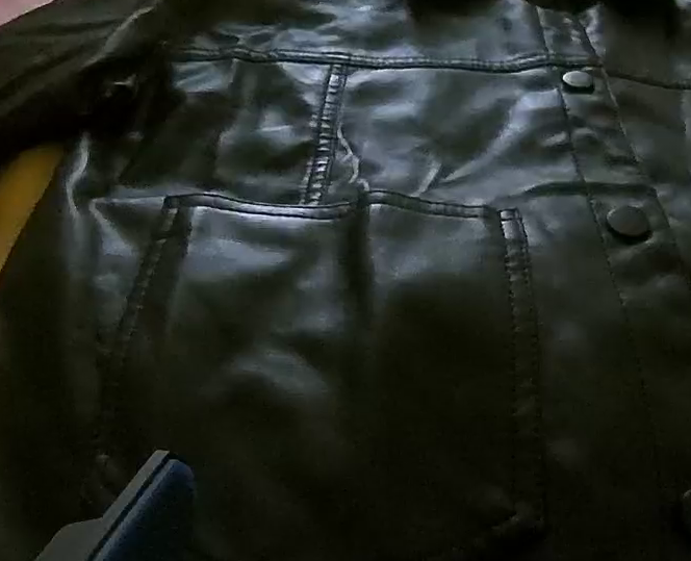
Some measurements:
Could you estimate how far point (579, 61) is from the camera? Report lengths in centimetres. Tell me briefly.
Point (579, 61) appears at a camera distance of 30.6 cm.
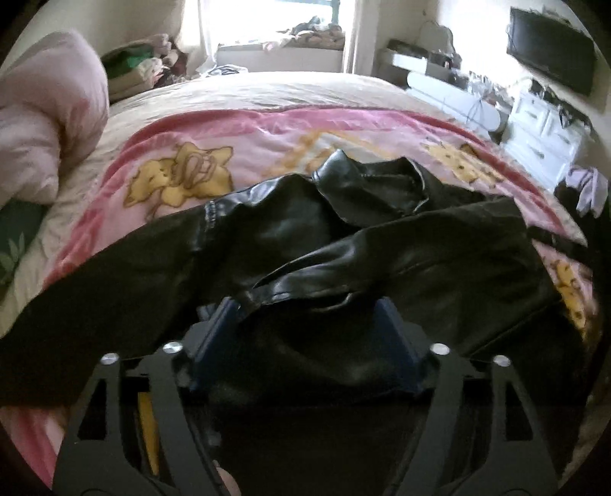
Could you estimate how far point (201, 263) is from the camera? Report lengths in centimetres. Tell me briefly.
Point (201, 263) appears at a camera distance of 18.3 cm.
